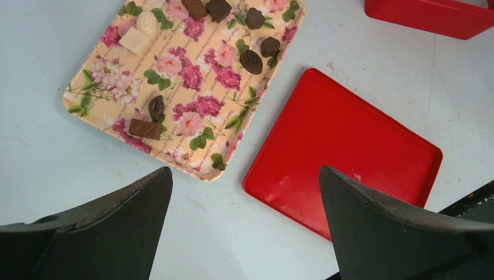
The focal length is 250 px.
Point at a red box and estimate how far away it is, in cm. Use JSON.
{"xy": [453, 18], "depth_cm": 37.5}
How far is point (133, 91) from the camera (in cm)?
32.0
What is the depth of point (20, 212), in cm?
28.6
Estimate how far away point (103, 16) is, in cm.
32.9
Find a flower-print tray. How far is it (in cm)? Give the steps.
Pixel: (187, 69)
Edges: (113, 20), (261, 96)
Apparent span = √((261 - 113)² + (96 - 20)²) = 166 px
True span ≈ 21.5 cm
Depth = focal length · true span / apparent span = 250 · 21.5 / 166 = 32.4 cm
